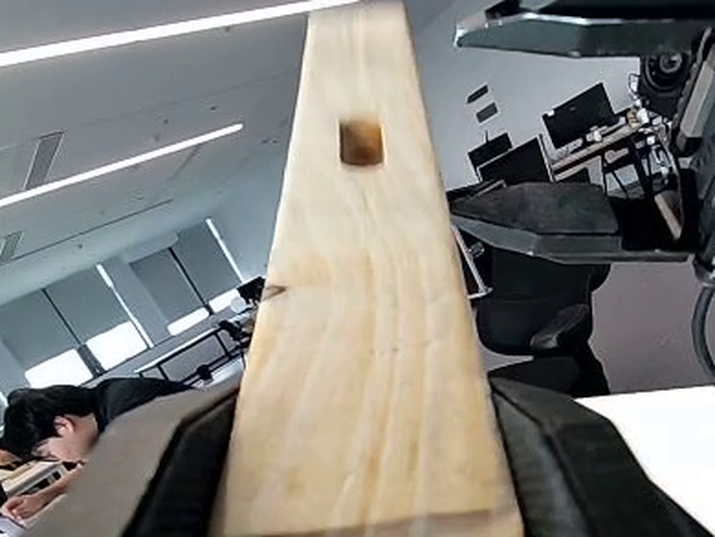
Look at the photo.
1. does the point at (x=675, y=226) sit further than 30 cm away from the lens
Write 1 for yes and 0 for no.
0
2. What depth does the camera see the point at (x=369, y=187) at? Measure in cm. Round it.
12 cm.
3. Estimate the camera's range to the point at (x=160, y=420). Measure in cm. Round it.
7 cm.
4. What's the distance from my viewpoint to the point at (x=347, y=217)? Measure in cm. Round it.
11 cm.
